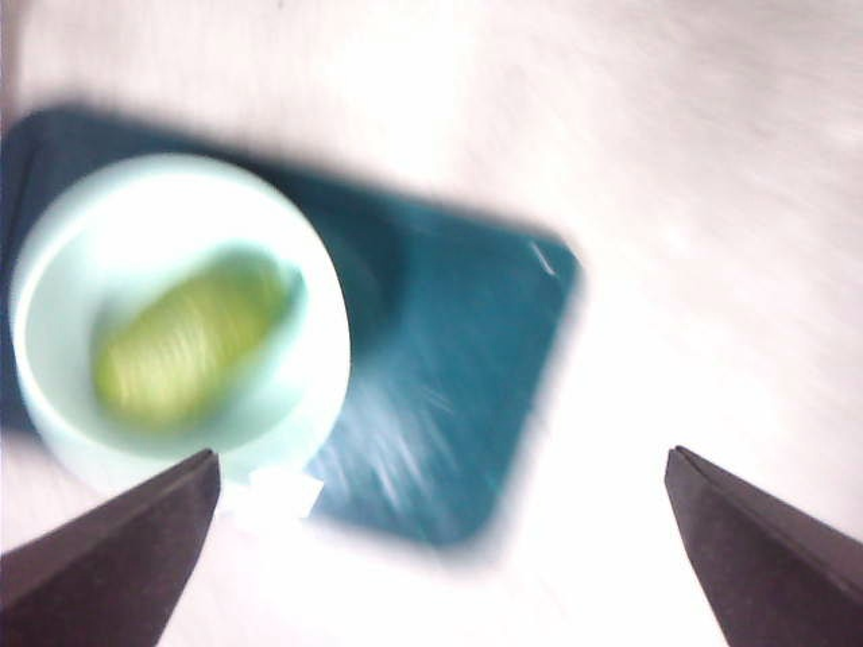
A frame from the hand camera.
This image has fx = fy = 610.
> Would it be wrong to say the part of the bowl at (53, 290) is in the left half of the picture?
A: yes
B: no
B: no
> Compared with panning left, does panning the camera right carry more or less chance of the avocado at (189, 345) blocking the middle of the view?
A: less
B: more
A: less
